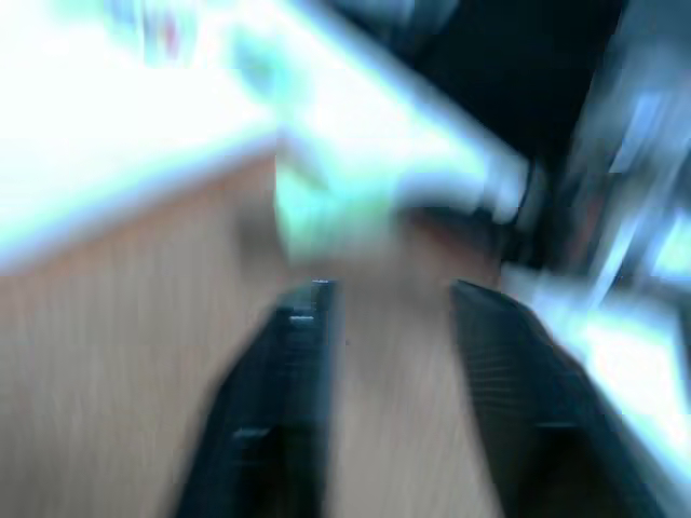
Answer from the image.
Between the spot at (348, 165) and the spot at (86, 335), the one that comes first in depth is the spot at (86, 335).
Depth comparison of the spot at (36, 457) and the spot at (181, 239): the farther is the spot at (181, 239).
Between the spot at (125, 500) and the spot at (411, 405), the one closer to the camera is the spot at (125, 500).
Looking through the camera, the spot at (376, 434) is about 21.0 cm away.
Measured point to point, the spot at (376, 434) and the spot at (36, 457) are 13.9 cm apart.
The vector from the spot at (181, 239) to the spot at (348, 165) has a length of 18.8 cm.
